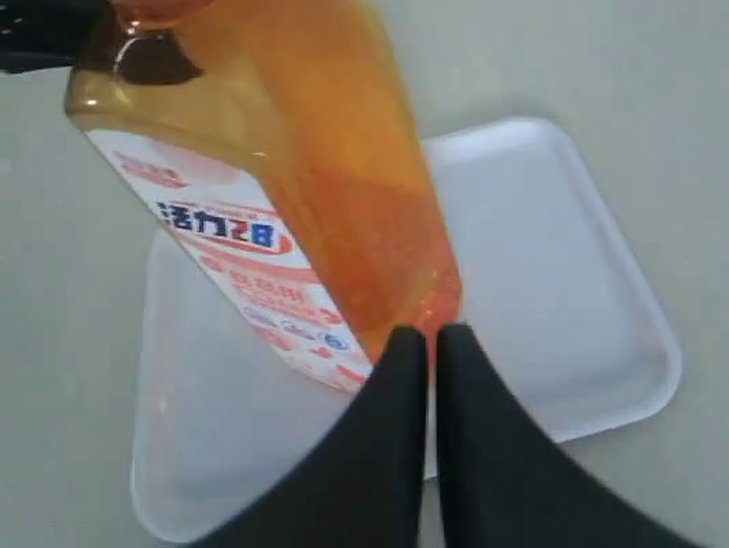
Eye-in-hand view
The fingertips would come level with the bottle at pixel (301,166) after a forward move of 7.4 cm.
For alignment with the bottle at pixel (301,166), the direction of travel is left.
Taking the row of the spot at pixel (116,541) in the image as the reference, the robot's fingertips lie above it.
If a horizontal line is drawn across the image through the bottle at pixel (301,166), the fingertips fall below it.
